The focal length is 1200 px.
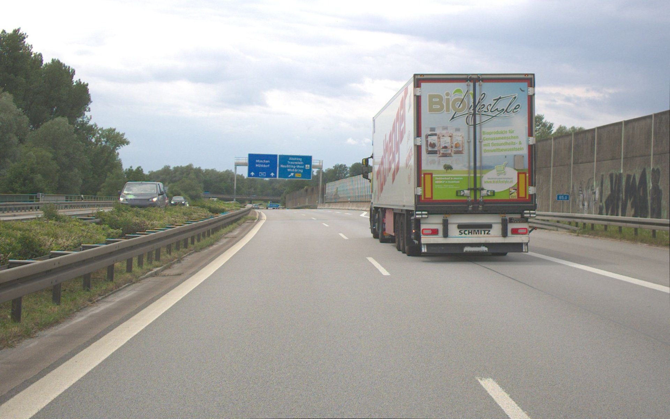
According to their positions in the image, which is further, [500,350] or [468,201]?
[468,201]

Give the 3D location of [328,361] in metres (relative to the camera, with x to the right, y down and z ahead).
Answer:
(-0.04, 1.39, 10.69)

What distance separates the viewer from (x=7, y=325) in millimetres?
12293

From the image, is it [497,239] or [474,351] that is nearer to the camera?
[474,351]

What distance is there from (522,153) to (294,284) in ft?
23.5

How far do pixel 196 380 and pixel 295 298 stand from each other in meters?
7.32

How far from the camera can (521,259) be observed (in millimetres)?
25889

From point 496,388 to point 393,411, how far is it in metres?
1.28

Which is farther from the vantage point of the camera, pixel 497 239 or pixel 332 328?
pixel 497 239

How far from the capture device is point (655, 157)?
4188cm

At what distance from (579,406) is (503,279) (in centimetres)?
1165

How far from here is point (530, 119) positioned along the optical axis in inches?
962

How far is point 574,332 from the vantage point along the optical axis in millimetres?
12867

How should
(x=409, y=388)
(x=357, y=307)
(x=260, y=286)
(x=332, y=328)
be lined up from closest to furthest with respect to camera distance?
(x=409, y=388) < (x=332, y=328) < (x=357, y=307) < (x=260, y=286)

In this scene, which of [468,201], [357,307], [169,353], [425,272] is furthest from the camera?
[468,201]

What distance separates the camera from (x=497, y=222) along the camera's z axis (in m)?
24.4

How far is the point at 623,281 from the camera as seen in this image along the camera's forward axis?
19.7 metres

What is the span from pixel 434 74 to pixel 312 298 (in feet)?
28.4

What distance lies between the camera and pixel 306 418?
316 inches

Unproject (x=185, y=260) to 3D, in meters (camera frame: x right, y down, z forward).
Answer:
(-3.22, 1.20, 26.22)

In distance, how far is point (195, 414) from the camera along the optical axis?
8.20 meters

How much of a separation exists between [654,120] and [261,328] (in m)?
31.5

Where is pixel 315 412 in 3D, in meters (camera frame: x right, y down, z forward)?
(-0.12, 1.42, 8.23)
